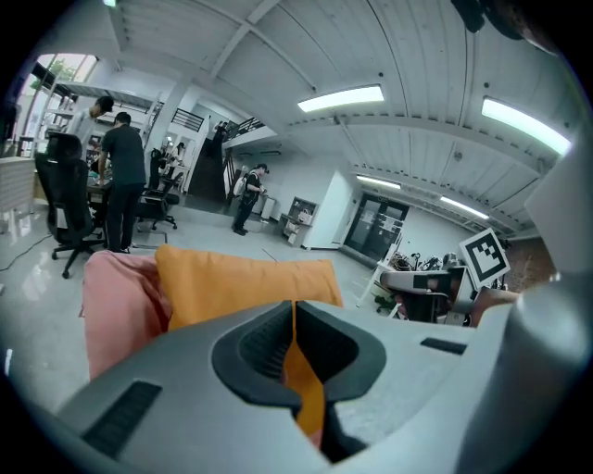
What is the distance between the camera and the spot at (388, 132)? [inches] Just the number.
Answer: 72
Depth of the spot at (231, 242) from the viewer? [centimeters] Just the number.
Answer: 249
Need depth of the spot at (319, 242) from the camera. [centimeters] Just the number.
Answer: 421
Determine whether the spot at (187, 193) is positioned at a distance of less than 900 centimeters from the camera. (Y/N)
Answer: Y
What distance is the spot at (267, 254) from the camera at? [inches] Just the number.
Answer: 104
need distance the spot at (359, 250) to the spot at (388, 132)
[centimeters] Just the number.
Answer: 427
